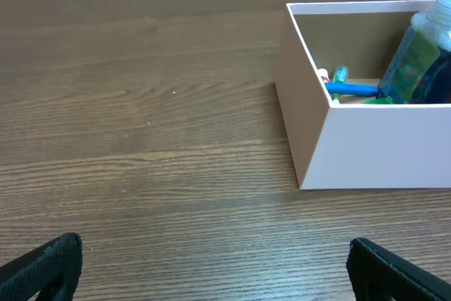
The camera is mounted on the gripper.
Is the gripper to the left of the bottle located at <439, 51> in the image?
Yes.

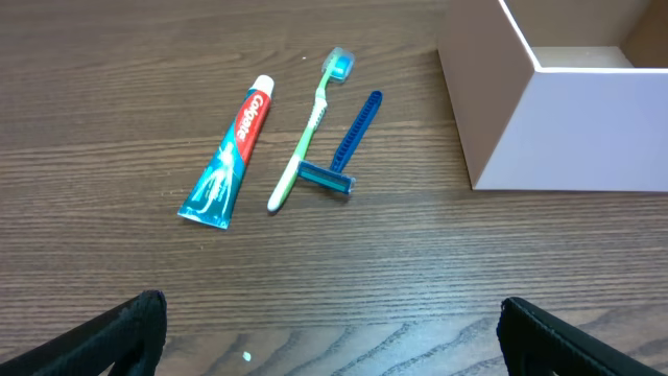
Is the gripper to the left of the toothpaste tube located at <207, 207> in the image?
No.

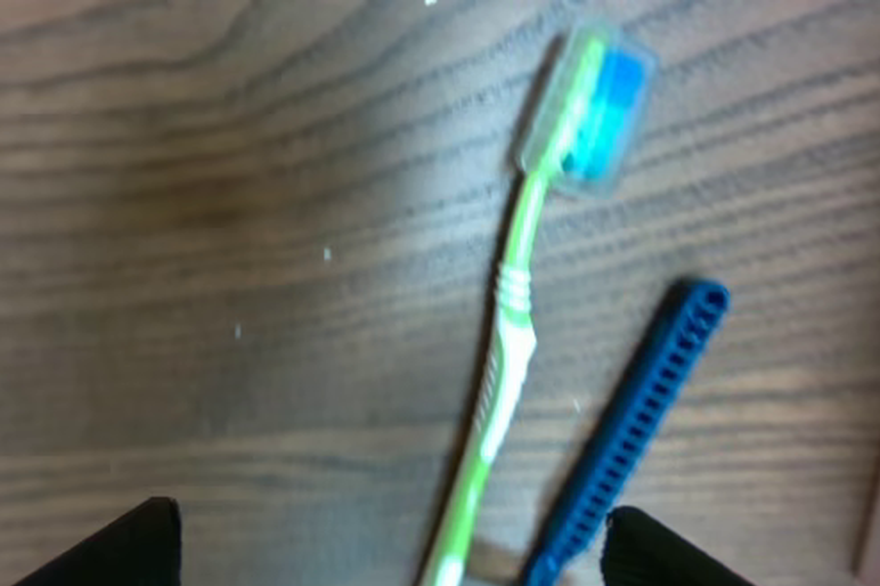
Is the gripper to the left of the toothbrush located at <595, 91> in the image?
Yes.

